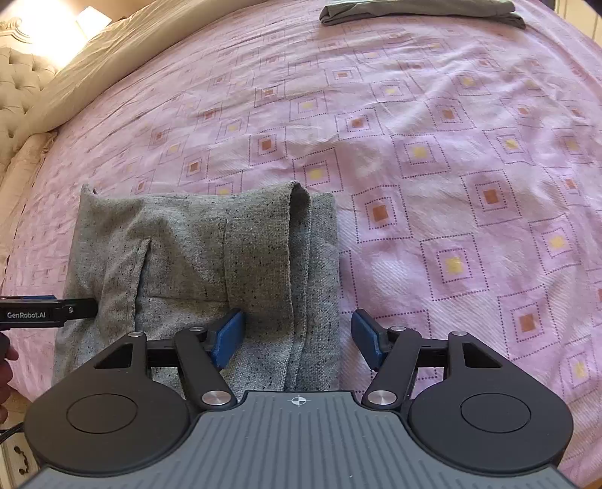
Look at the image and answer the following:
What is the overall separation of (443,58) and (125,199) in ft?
1.128

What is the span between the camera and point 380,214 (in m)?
0.170

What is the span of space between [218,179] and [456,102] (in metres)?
0.221

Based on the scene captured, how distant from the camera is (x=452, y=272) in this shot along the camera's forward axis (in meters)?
0.142

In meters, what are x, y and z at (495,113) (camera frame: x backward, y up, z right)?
(-0.170, 0.116, 0.165)

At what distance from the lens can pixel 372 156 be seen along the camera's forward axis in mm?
188

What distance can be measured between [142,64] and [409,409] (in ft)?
2.813

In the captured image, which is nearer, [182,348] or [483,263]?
[182,348]

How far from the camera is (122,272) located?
171 millimetres

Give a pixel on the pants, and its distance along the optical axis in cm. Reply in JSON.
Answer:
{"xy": [196, 256], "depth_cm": 15.6}

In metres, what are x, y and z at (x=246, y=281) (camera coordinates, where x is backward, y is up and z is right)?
(-0.131, -0.014, -0.025)

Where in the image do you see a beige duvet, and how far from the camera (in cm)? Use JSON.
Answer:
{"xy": [98, 60], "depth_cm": 65.0}

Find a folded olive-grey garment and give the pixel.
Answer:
(418,11)

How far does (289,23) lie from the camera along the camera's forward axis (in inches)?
13.20

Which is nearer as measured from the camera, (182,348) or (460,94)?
(182,348)

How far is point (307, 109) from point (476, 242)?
0.181 metres

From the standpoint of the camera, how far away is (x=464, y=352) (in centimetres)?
7.5

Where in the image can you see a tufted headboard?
(14,98)

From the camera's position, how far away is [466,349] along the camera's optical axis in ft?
0.245

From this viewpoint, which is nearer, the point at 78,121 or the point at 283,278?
the point at 283,278

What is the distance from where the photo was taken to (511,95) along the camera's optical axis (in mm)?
170
